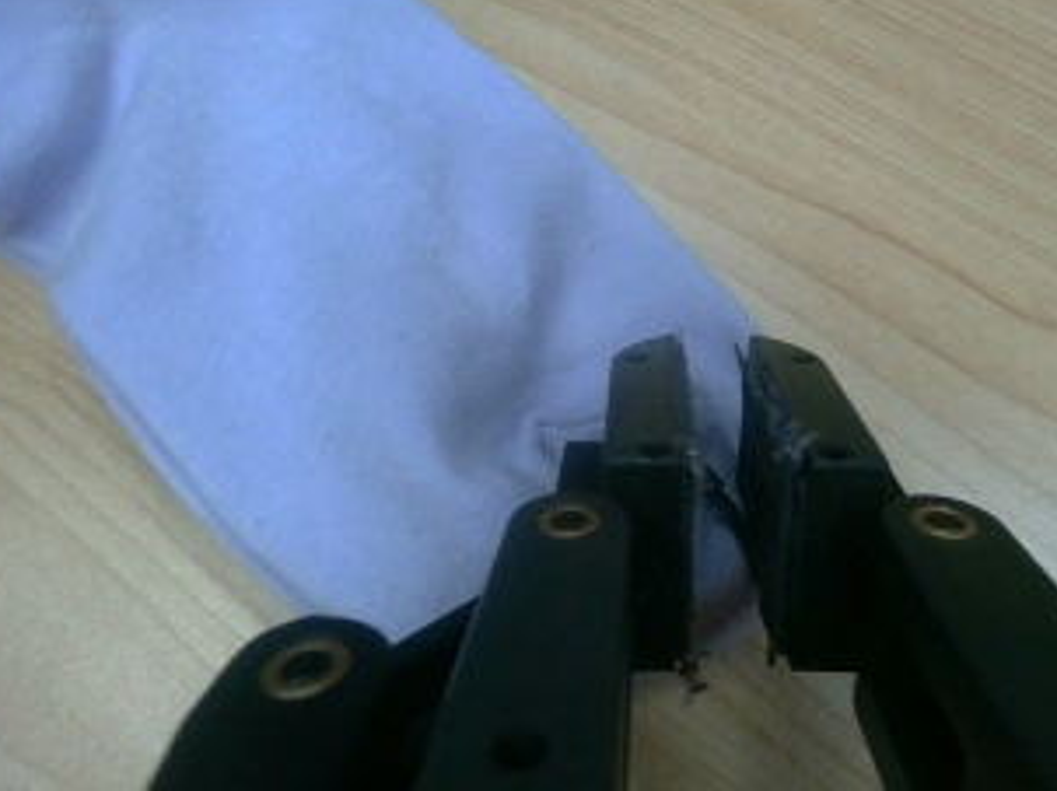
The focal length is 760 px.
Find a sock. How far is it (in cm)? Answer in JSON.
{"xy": [355, 267], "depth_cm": 10.5}
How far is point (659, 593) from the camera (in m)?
0.07
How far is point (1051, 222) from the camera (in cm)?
13.7
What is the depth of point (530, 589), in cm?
6.1
